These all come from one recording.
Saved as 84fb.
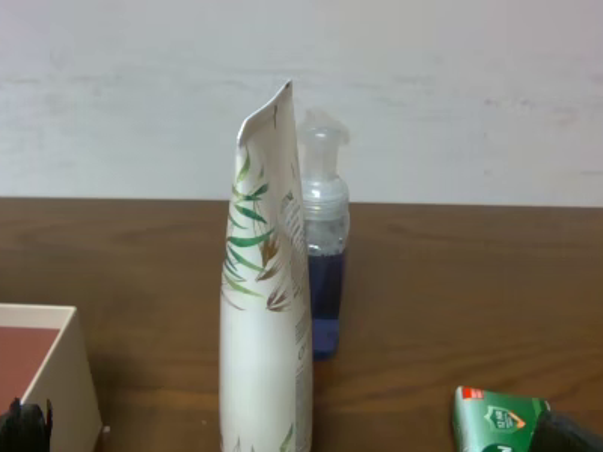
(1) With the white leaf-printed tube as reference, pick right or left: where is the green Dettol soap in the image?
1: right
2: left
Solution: 1
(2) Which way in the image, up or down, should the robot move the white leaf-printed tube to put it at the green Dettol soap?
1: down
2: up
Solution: 1
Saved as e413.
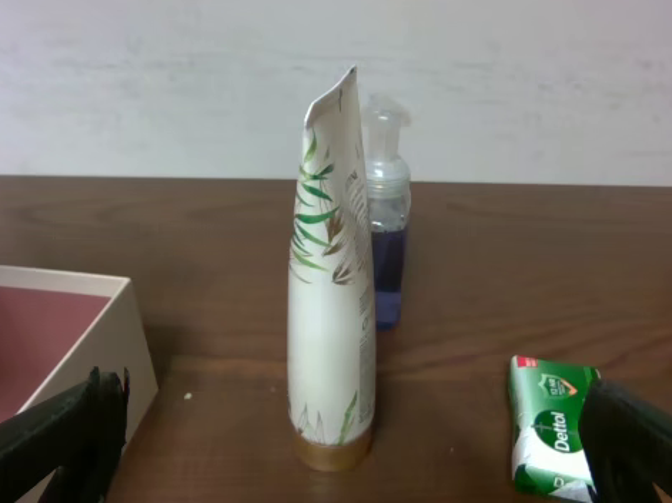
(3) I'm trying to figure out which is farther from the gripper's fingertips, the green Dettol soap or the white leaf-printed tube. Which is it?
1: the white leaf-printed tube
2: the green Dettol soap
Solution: 2
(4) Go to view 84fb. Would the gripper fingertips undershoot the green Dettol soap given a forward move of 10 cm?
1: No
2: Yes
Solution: 2
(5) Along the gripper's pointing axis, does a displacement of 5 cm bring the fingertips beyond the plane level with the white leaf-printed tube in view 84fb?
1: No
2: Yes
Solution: 1
